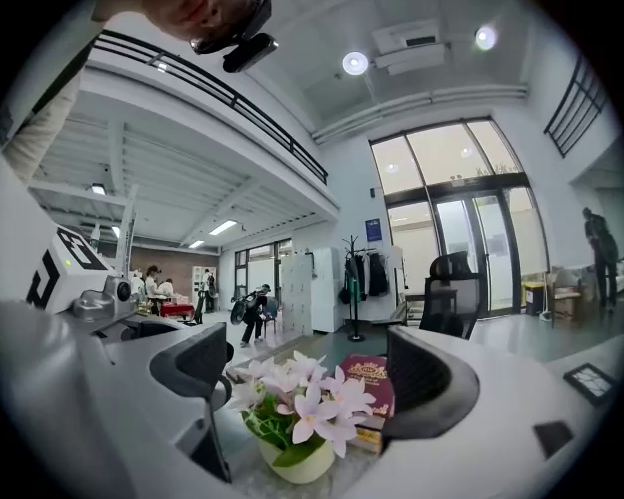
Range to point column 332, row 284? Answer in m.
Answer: 2.75
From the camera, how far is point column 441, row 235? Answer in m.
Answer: 2.36
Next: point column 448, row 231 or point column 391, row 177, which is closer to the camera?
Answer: point column 448, row 231
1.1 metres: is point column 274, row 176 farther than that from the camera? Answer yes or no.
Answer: yes
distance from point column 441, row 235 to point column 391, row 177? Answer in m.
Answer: 1.63
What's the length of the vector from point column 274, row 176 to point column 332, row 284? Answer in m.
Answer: 2.04
